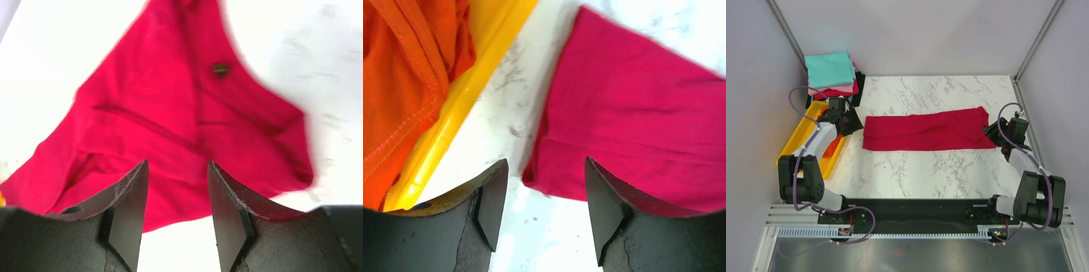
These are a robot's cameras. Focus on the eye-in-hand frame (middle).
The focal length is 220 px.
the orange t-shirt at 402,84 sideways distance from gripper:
left 8cm
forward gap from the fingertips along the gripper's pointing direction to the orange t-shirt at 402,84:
2cm
